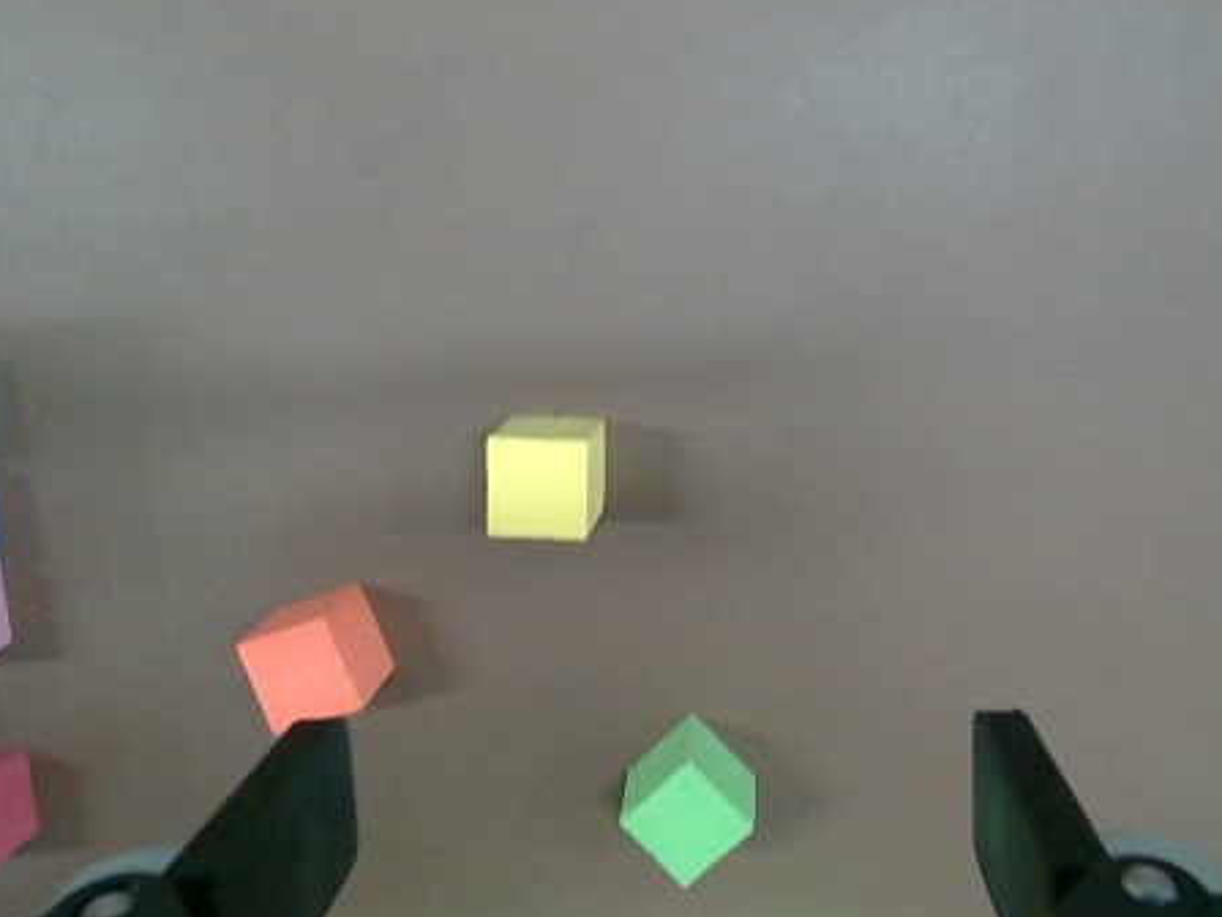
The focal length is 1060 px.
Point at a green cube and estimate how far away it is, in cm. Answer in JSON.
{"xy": [688, 798], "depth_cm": 64.2}
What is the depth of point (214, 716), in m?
0.705
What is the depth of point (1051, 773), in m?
0.127
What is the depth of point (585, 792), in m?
0.703
